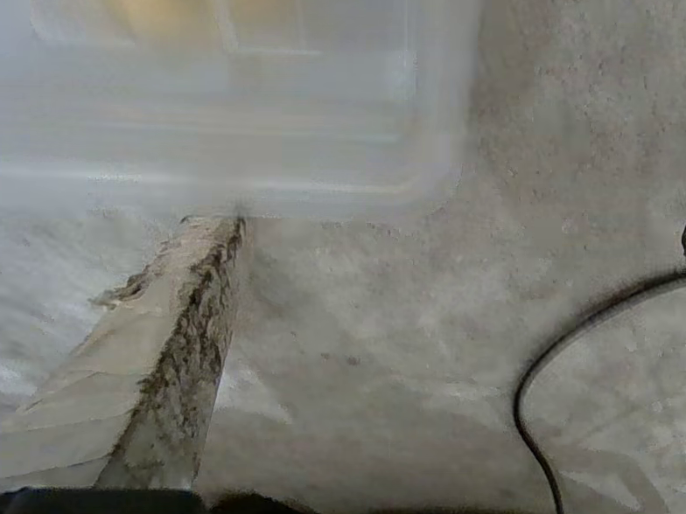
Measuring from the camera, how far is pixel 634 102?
174mm

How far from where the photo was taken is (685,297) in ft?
0.790

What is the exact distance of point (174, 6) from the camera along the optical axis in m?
0.175

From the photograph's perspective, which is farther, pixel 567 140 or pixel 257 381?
pixel 257 381

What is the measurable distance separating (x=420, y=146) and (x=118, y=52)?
10.2 cm

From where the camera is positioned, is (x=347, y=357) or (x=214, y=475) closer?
(x=347, y=357)

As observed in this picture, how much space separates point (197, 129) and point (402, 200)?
78 millimetres

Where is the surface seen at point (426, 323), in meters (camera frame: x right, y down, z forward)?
(0.041, 0.033, 0.274)

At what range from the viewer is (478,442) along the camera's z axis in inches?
14.51

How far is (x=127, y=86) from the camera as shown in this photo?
0.198m

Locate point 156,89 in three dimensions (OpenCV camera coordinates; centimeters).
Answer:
(-6.1, -5.6, 19.7)

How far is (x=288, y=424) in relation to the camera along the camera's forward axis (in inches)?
14.42

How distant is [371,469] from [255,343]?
173mm

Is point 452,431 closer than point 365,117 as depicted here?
No

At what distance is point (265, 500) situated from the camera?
47.6 centimetres

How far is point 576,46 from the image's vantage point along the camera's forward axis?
0.163m

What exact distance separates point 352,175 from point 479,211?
0.169 feet

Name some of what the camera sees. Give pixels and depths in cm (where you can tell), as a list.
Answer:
- cable [520,392]
- box [168,114]: 20.5 cm
